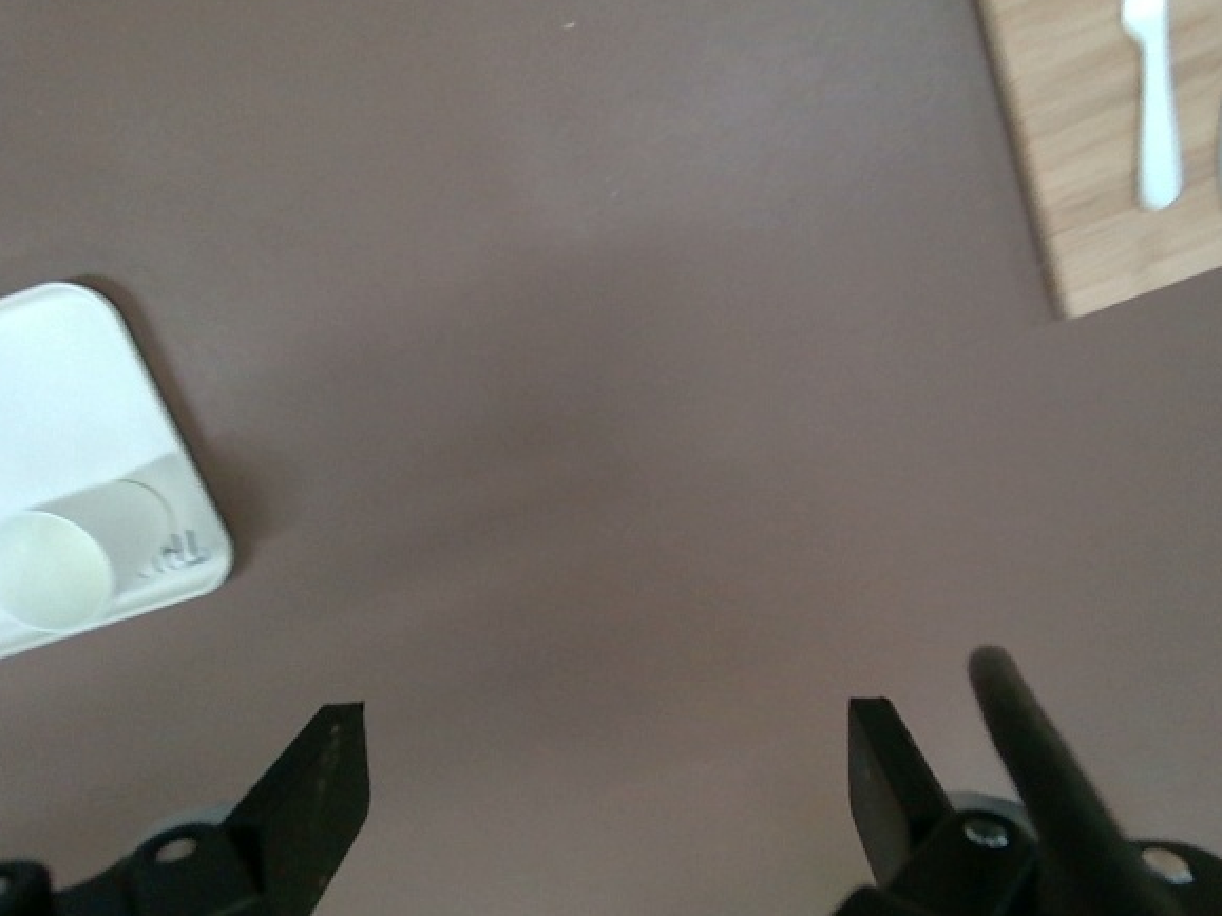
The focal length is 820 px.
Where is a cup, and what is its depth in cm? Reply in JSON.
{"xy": [58, 558], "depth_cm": 48.2}
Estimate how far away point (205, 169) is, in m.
0.490
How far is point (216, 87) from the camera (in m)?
0.479
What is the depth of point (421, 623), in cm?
56.6
